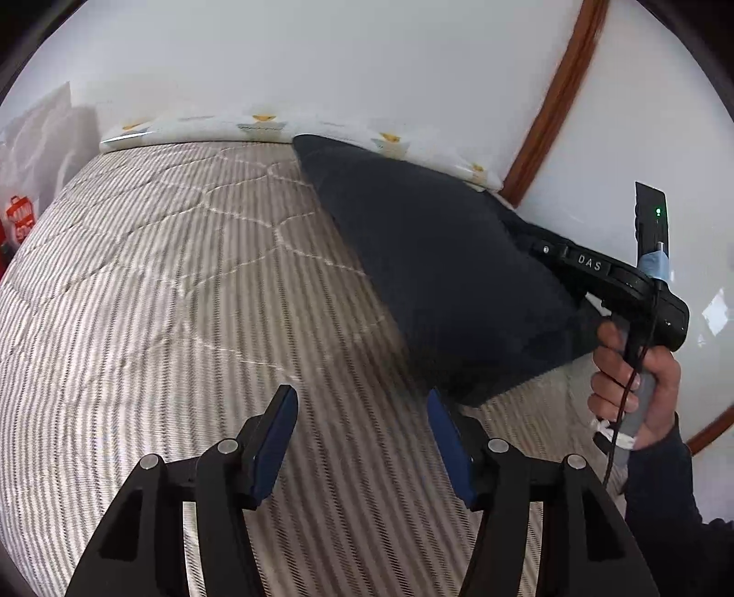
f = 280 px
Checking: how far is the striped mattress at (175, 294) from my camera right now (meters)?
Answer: 0.155
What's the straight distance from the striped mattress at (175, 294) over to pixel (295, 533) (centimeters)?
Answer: 15.6
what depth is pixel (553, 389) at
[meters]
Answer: 0.206
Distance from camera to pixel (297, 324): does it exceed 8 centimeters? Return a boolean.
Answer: True
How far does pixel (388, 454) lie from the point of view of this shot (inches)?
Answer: 5.2
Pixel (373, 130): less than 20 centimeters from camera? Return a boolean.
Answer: False
